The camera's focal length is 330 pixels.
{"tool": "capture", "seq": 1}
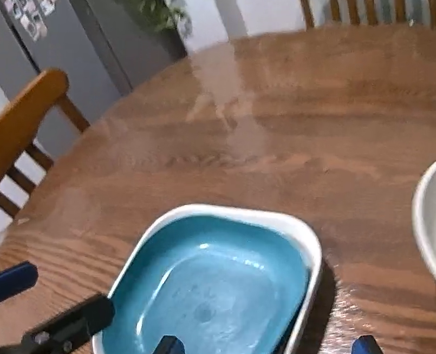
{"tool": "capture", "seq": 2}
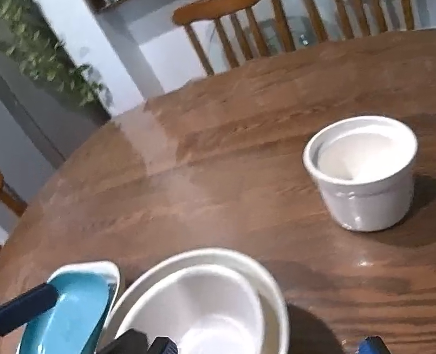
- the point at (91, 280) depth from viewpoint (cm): 31.7
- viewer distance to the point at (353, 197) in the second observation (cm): 21.5
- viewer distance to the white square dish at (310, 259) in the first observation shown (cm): 19.8
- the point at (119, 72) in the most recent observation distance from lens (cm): 148.9
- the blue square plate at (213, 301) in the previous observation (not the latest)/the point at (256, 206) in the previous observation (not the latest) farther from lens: point at (256, 206) in the previous observation (not the latest)
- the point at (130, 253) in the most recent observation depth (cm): 36.4
